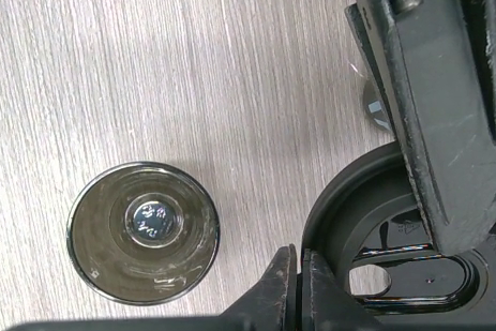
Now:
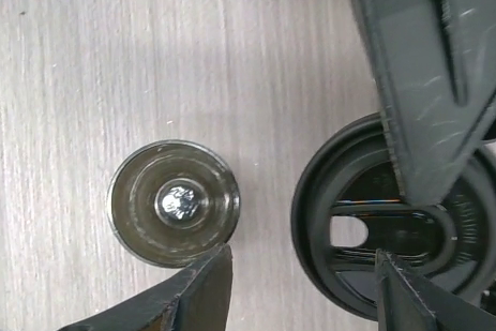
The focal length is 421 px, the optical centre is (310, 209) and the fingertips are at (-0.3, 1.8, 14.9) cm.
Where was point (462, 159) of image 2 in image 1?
out of view
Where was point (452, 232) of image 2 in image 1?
[485, 274]
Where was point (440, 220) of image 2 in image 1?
[473, 262]
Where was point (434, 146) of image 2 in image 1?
[469, 193]
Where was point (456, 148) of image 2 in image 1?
[495, 192]
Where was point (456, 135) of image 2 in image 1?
[495, 178]
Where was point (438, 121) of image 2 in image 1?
[473, 165]
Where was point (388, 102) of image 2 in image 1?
[417, 152]
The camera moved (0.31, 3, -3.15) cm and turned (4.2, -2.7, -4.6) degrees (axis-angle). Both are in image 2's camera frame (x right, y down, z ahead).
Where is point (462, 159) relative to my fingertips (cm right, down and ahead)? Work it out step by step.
Same point in image 1: out of view, so can't triangulate
Depth by eye ≈ 13.8 cm
Right of the camera = (x − centre x) × depth ÷ focal length = (462 − 310) × 13.8 ÷ 421 = 5.0 cm
Down from the camera = (y − centre y) × depth ÷ focal length = (159 − 209) × 13.8 ÷ 421 = -1.6 cm
Offset = (right, down, depth) − fingertips = (5.0, -1.6, 13.8) − (-0.3, 1.8, 14.9) = (5.3, -3.4, -1.1) cm
Between the fingers? no
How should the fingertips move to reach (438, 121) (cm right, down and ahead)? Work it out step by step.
Same point in image 1: (473, 165)
Lens distortion: small
Without the rotation = (473, 165) rotated by (-4.2, 2.7, 4.6) degrees = (497, 210)
Parallax in y = 210 − 121 = 89 px
Pixels from centre = 210 − 209 = 1 px
Depth = (focal length × move down − pixels from centre × move ahead) ÷ parallax = (421 × 3 − 1 × (-3.15)) ÷ 89 = (1263 − (-3.15)) ÷ 89 = 1266.15 ÷ 89 = 14.2 cm
Right of the camera = (x − centre x) × depth ÷ focal length = (438 − 310) × 14.2 ÷ 421 = 4.3 cm
Down from the camera = (y − centre y) × depth ÷ focal length = (121 − 209) × 14.2 ÷ 421 = -3.0 cm
Offset = (right, down, depth) − fingertips = (4.3, -3.0, 14.2) − (-0.3, 1.8, 14.9) = (4.6, -4.8, -0.7) cm
Between the fingers? no
